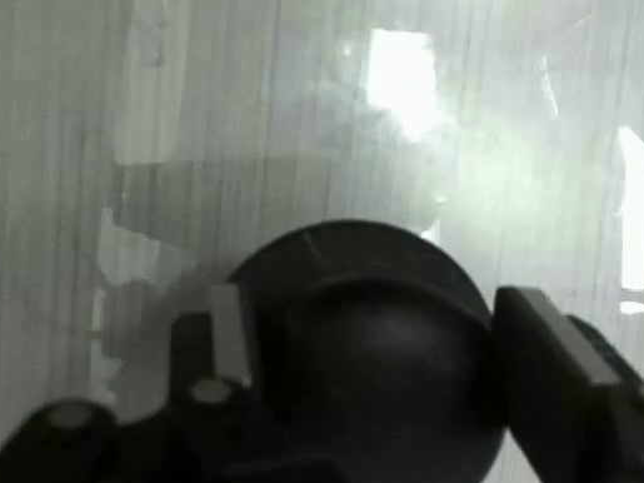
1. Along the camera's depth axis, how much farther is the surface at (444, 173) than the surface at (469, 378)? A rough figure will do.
5 cm.
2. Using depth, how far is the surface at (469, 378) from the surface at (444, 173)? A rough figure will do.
7 cm.
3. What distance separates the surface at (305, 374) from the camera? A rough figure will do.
16 cm.
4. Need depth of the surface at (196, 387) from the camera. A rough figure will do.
13 cm.
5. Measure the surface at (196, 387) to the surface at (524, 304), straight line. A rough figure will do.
6 cm.
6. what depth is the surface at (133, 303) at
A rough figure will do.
21 cm.
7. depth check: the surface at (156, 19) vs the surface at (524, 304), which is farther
The surface at (156, 19).
